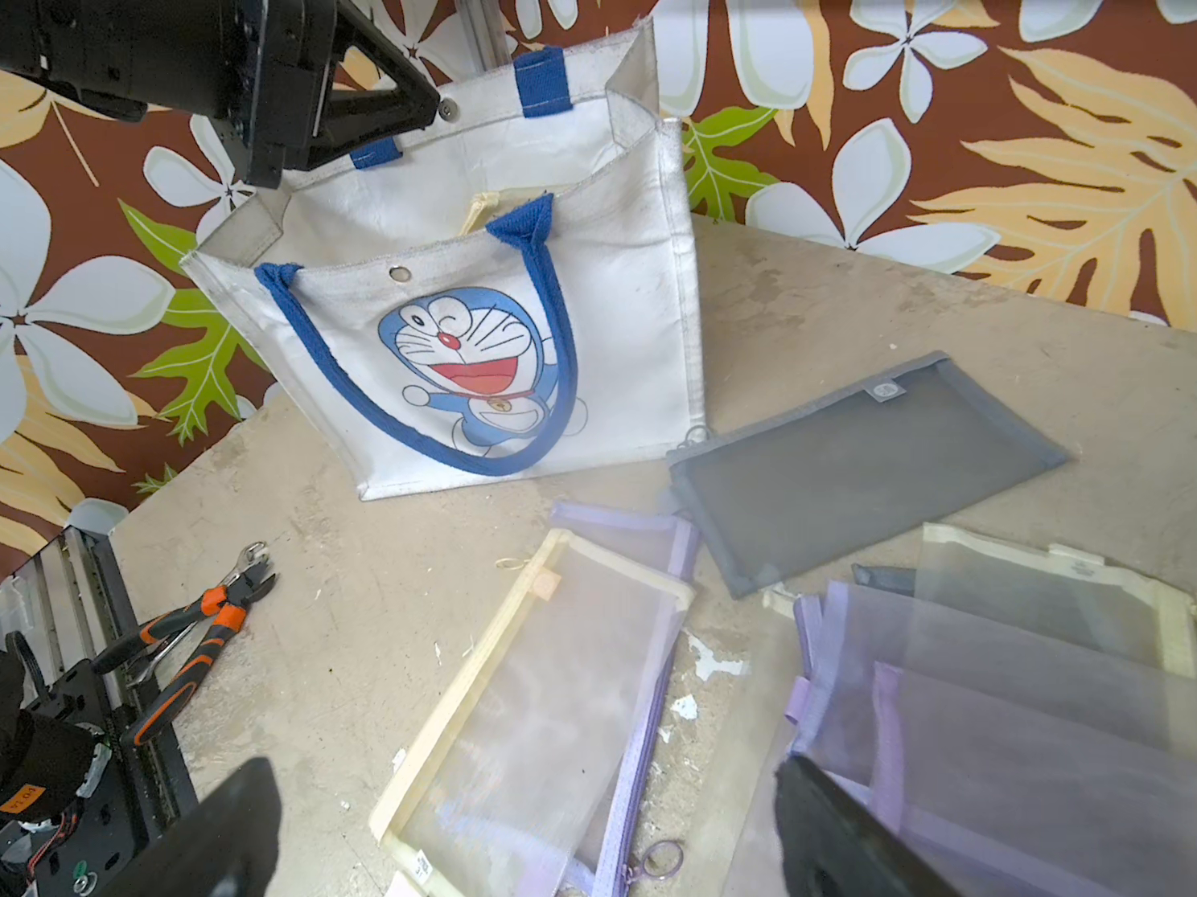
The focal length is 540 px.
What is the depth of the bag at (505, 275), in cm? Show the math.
Physical size: about 30.1 cm
Endpoints: (246, 340), (691, 230)
Size in the image = sqrt((691 - 246)^2 + (340 - 230)^2) = 458 px
Distance = focal length * physical size / size in the image = 540 * 30.1 / 458 = 35.5 cm
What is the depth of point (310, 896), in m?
0.337
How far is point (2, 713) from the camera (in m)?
0.356
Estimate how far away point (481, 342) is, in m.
0.359
